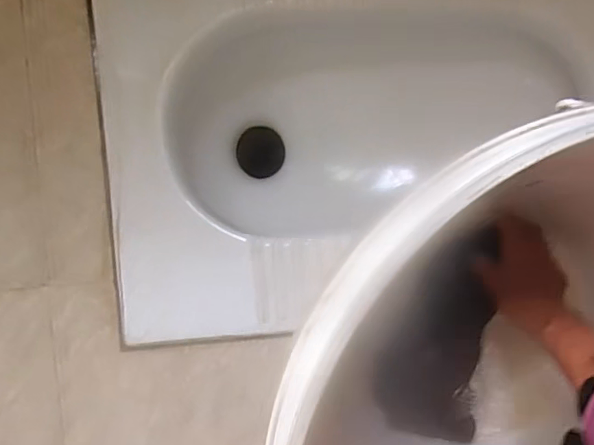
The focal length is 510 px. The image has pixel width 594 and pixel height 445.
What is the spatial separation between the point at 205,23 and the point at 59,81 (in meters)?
0.152

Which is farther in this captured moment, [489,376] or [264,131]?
[264,131]

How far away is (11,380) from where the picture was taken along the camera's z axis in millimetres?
547

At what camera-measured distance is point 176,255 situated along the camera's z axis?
0.535m

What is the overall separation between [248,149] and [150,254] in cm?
22.9

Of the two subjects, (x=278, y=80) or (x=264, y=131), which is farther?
(x=264, y=131)

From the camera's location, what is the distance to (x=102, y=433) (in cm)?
54.4

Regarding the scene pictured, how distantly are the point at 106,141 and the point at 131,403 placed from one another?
0.265m

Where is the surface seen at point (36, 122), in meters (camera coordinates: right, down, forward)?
(-0.249, -0.097, 0.540)

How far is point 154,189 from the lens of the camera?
1.747 feet

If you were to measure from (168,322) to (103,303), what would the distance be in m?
0.067

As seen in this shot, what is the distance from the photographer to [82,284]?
54.4 cm

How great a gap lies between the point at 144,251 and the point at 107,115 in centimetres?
13.9

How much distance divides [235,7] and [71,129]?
20.2 centimetres

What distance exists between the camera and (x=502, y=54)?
0.548 metres

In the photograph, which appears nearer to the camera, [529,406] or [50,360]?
[529,406]

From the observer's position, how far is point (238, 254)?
538 mm

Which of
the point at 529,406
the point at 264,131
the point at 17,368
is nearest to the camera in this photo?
the point at 529,406

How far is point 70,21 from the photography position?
53.3 centimetres

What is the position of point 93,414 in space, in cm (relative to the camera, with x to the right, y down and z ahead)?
(-20.2, 19.5, 54.3)

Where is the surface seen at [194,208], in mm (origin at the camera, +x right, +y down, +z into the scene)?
(-100, -14, 536)

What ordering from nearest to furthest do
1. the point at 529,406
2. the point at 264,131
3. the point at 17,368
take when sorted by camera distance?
the point at 529,406 < the point at 17,368 < the point at 264,131

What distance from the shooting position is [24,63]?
1.765 feet
